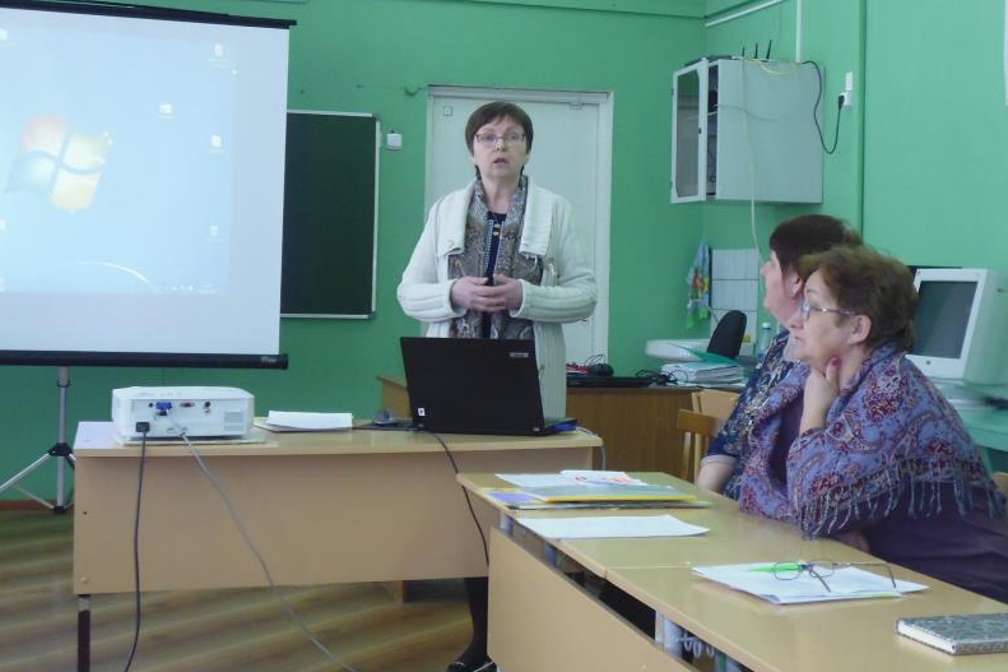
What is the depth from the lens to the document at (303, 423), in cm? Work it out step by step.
Edge pixels: (263, 420), (354, 423)
Real span across the line of sight ≈ 22.8 cm
Apparent span = √((354 − 263)² + (423 − 420)²) = 91 px
Focal length ≈ 1740 px
Distance = focal length × real span ÷ apparent span = 1740 × 22.8 ÷ 91 = 436.0 cm
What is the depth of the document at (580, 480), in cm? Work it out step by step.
Edge pixels: (501, 480), (633, 477)
Real span across the line of sight ≈ 27.4 cm
Apparent span = √((633 − 501)² + (480 − 477)²) = 132 px
Distance = focal length × real span ÷ apparent span = 1740 × 27.4 ÷ 132 = 361.2 cm
